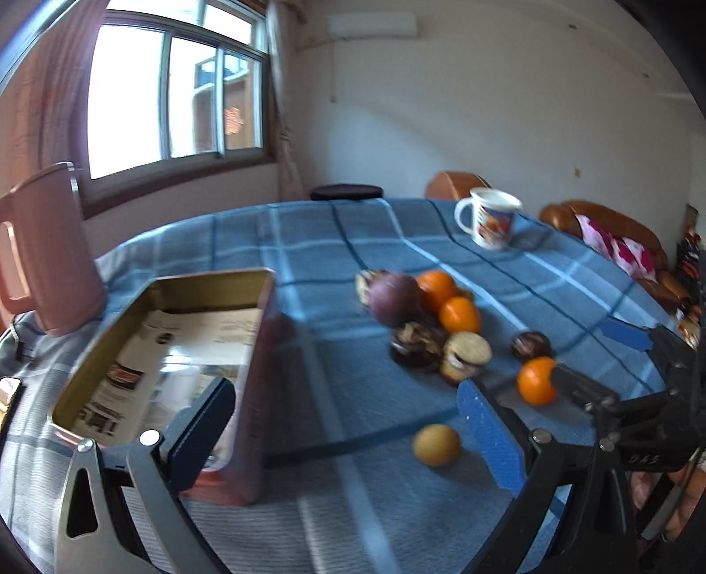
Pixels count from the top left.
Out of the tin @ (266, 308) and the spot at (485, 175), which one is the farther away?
The spot at (485, 175).
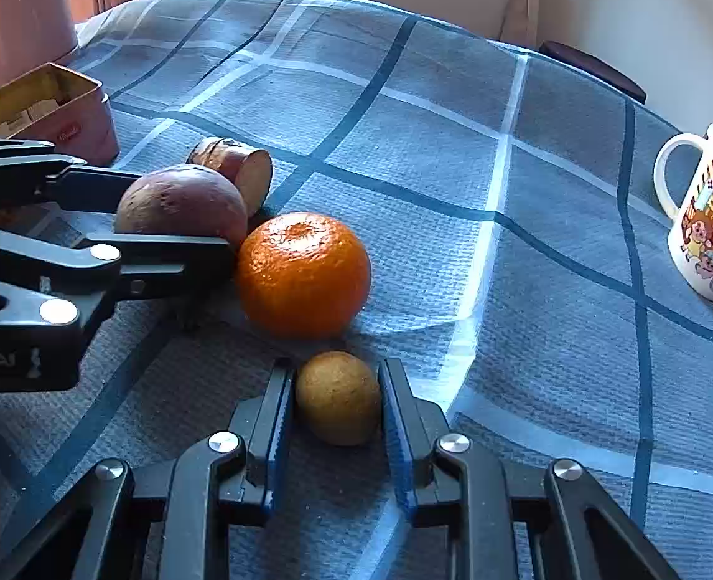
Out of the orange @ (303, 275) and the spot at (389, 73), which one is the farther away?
The spot at (389, 73).
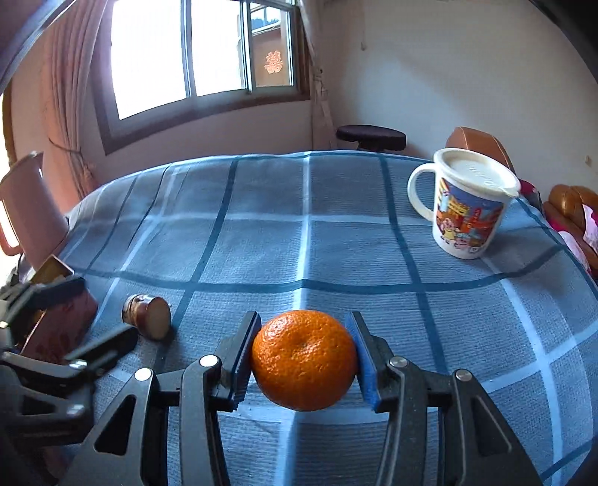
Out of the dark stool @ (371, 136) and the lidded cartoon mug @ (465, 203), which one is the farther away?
The dark stool.
